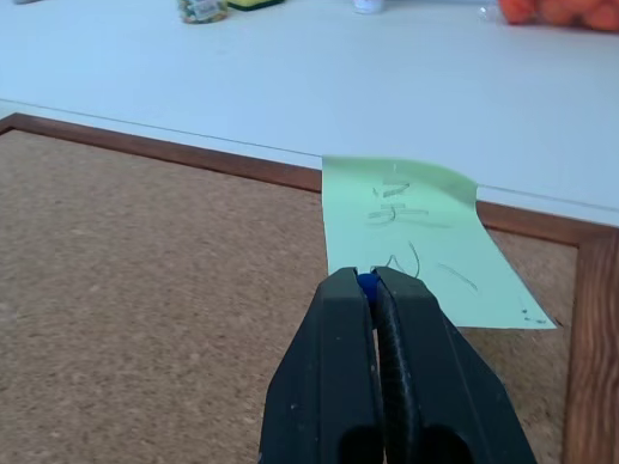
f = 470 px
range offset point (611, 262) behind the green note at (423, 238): 4.6 cm
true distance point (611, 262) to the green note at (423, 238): 9.8 cm
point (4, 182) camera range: 26.8 cm
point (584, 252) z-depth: 18.9 cm
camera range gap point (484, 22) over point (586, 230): 30.5 cm
